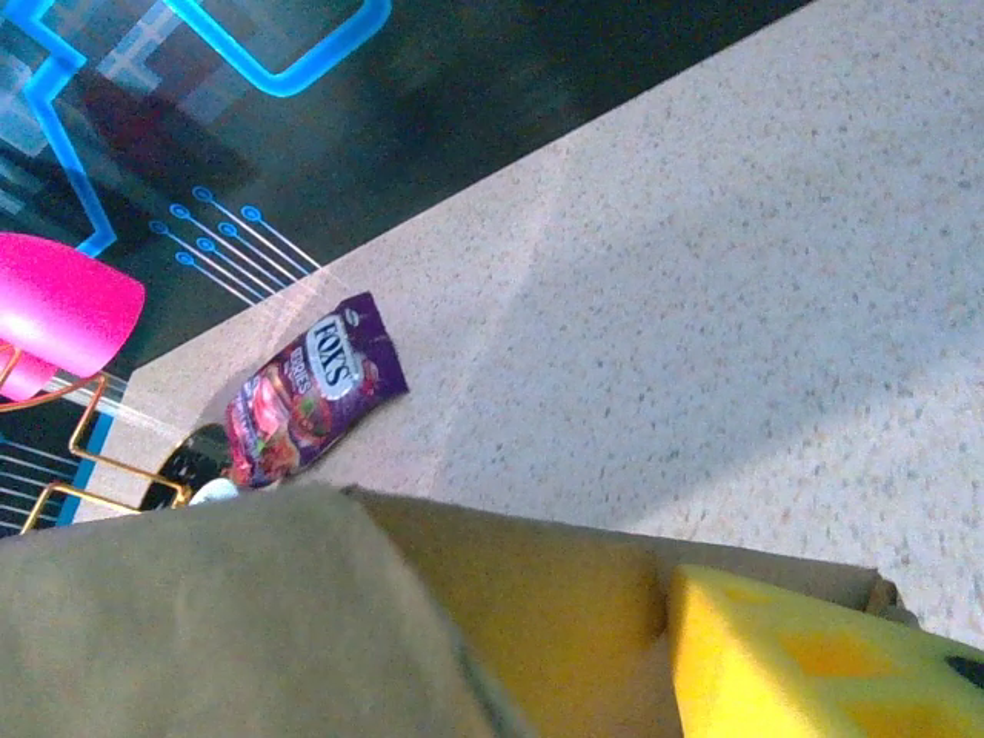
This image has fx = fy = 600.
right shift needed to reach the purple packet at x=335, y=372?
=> Nope
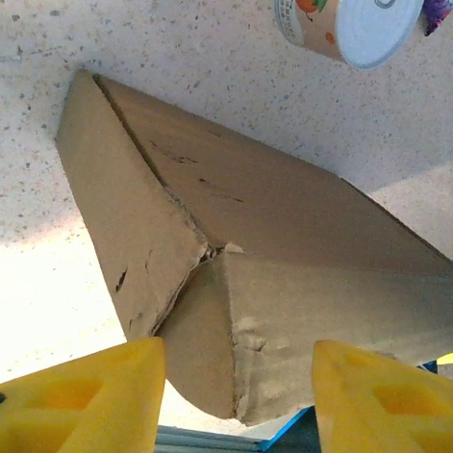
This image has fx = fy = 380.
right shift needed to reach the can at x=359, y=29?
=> Yep
